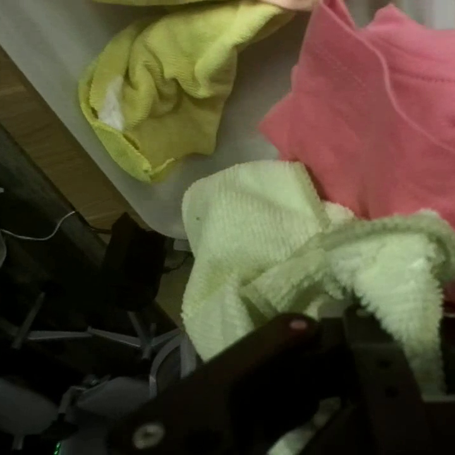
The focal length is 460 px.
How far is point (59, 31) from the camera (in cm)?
31.3
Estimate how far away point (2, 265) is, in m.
2.308
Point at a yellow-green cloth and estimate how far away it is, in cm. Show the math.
Position in the image: (155, 87)
Edge pixels: (114, 38), (225, 102)
Size in pixels = sqrt((225 - 114)^2 + (102 - 38)^2) = 128 px
Real size: about 9.2 cm
Depth = focal length * real size / size in pixels = 460 * 9.2 / 128 = 33.1 cm
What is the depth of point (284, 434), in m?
0.114
